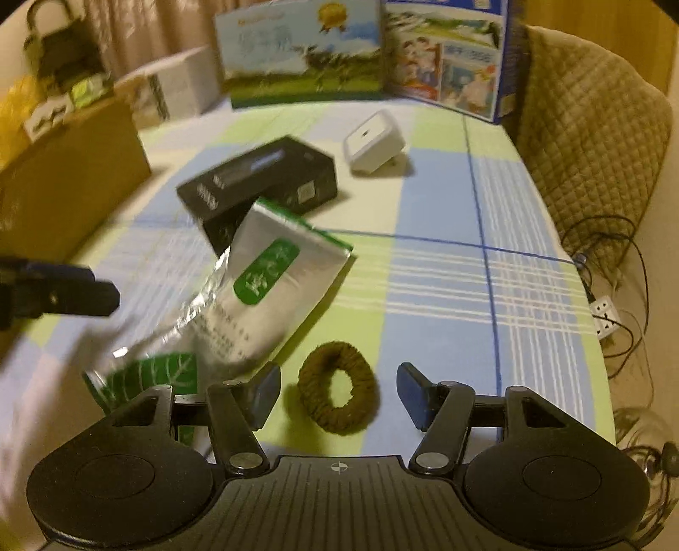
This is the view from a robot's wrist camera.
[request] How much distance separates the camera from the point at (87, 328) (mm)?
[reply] About 212 mm.
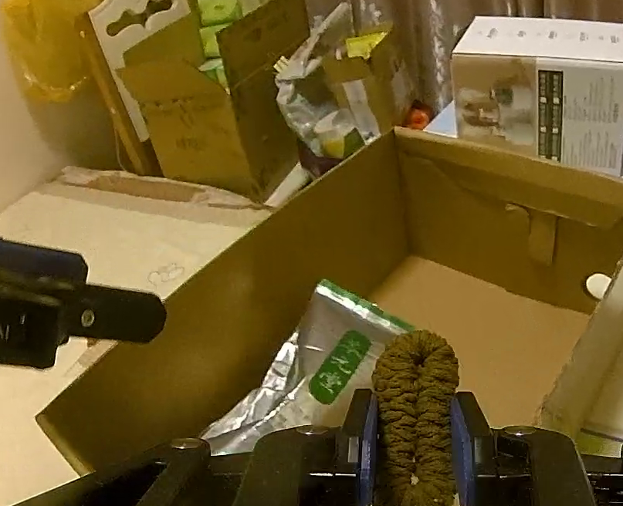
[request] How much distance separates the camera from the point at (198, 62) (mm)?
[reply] About 1410 mm.
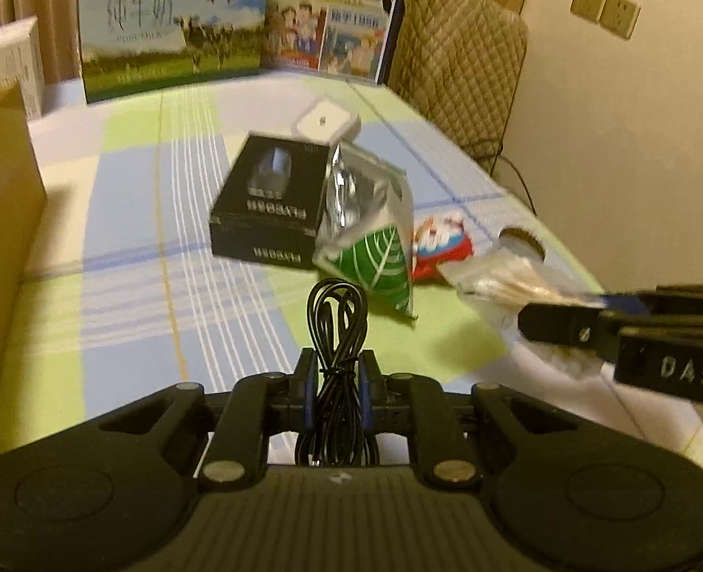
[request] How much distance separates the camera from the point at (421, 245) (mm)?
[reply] About 304 mm.
